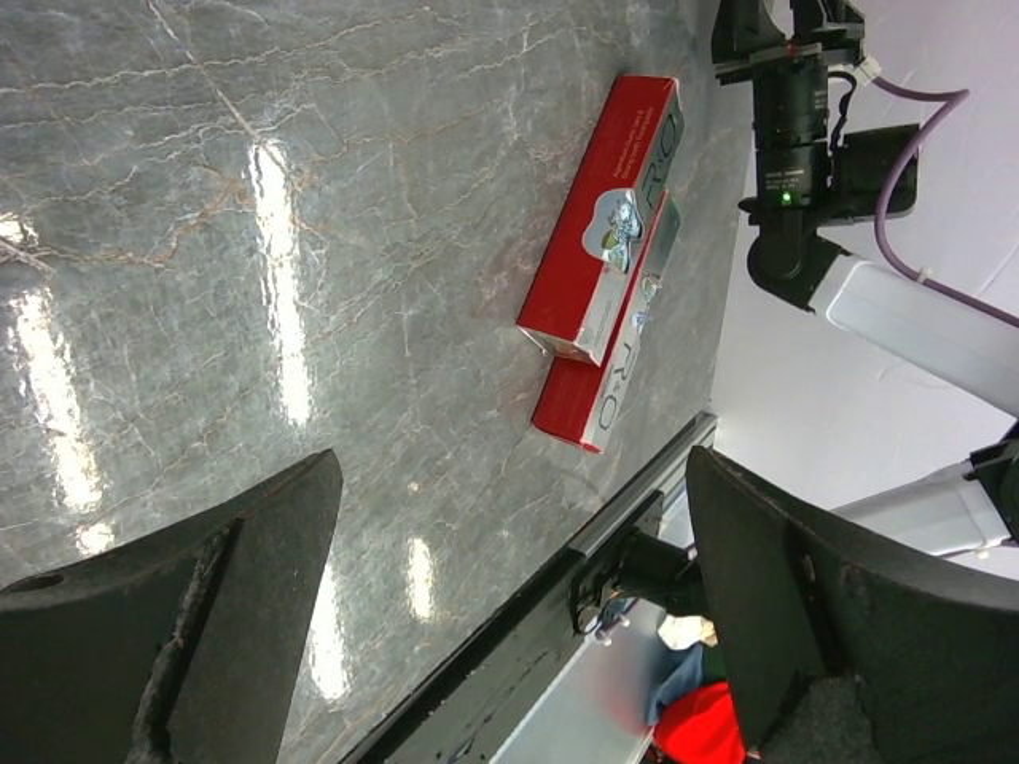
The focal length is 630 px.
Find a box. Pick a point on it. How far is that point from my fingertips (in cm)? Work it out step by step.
Where the fingertips would meet: at (511, 462), depth: about 14.9 cm
Box: at (585, 271), depth: about 37.9 cm
Ahead = object depth - fingertip depth = 37.9 - 14.9 = 23.0 cm
Right of the fingertips: about 4.2 cm
Down from the fingertips: about -8.7 cm
Straight-line distance = sqrt(ahead^2 + right^2 + down^2) = sqrt(23.0^2 + 4.2^2 + (-8.7)^2) = 24.9 cm
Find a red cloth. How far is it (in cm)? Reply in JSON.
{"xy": [698, 731], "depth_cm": 91.8}
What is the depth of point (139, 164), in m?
0.189
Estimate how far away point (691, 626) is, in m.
0.844
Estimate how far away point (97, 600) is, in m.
0.065
